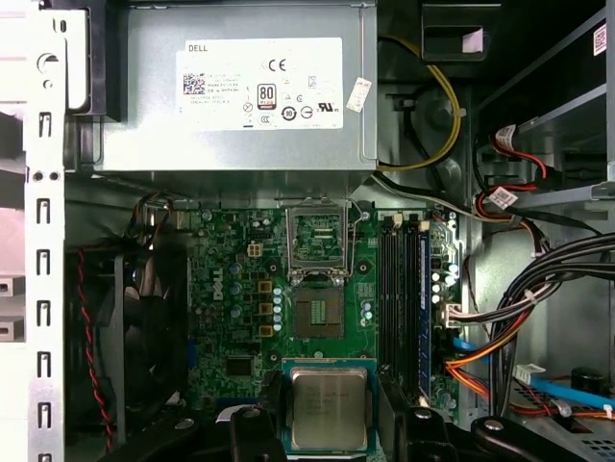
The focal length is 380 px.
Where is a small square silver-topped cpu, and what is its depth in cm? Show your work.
Position in the image: (330, 397)
Edge pixels: (293, 409), (365, 409)
Size in pixels = 365 - 293 = 72 px
Physical size ~ 2.9 cm
Distance = focal length * physical size / size in pixels = 380 * 2.9 / 72 = 15.3 cm
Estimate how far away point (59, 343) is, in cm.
16.3
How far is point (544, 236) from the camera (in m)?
0.280
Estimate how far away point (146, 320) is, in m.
0.209
